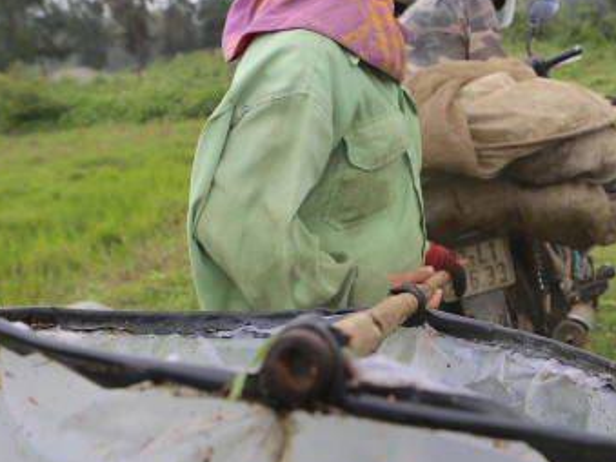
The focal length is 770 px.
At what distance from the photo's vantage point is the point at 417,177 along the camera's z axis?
67.8 inches

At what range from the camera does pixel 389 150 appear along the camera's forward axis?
1544 millimetres

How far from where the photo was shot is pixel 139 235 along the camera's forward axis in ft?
21.4

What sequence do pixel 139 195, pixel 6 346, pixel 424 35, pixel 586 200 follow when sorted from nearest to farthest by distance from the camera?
pixel 6 346 → pixel 586 200 → pixel 424 35 → pixel 139 195

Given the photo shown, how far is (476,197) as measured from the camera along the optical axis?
2.34m

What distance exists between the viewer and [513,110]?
2122 mm

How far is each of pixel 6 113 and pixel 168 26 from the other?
49.7 feet

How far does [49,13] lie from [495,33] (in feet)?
107

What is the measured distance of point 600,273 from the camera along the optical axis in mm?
3176

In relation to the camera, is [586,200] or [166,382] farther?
[586,200]

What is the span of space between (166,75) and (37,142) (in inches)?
302

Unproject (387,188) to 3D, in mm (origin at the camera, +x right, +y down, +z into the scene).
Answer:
(166, -88, 1571)

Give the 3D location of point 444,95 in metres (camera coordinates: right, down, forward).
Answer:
(0.39, -0.39, 2.18)

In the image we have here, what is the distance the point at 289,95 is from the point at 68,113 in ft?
67.5

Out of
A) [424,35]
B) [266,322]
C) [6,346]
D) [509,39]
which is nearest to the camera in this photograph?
[6,346]

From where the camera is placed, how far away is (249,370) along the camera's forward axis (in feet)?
2.32

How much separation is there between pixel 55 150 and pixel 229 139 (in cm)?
1436

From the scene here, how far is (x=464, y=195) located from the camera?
235cm

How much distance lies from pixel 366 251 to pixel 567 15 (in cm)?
2245

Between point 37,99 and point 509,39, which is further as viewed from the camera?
point 37,99

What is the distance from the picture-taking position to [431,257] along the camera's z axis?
1.84 metres

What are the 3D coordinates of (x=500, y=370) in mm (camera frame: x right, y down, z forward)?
(284, 205, 1109)

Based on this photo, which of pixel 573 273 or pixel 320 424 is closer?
pixel 320 424
